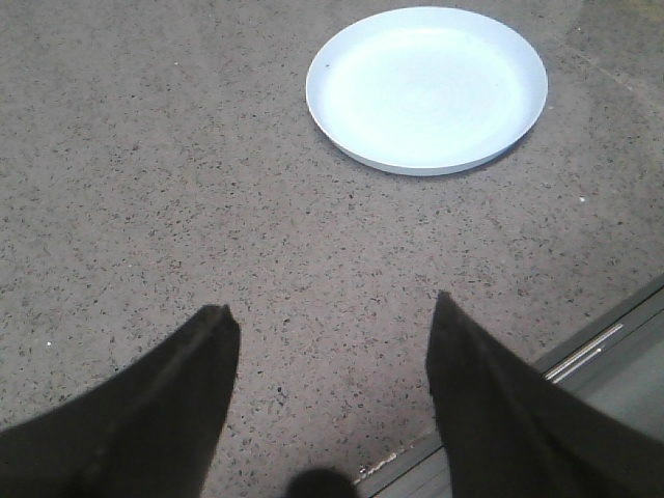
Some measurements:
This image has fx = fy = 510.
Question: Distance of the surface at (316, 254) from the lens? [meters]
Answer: about 0.338 m

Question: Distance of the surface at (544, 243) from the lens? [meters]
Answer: about 0.327 m

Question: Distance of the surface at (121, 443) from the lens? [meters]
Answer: about 0.070 m

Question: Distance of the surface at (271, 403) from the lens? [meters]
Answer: about 0.286 m

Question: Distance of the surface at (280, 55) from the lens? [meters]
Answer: about 0.461 m

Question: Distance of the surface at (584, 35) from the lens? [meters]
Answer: about 0.437 m

